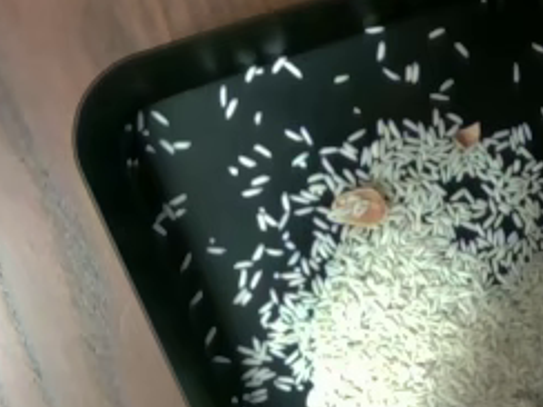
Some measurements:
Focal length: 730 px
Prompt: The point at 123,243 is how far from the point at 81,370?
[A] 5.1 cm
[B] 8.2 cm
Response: A

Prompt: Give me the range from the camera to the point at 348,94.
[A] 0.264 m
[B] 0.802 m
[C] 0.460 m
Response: A

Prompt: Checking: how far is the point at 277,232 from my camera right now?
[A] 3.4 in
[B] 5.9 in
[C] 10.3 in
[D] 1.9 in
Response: C

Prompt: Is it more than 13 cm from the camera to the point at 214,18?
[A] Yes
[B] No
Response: A

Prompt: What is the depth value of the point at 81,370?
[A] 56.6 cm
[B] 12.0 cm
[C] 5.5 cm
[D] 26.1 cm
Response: D

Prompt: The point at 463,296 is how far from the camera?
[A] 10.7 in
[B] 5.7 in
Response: A

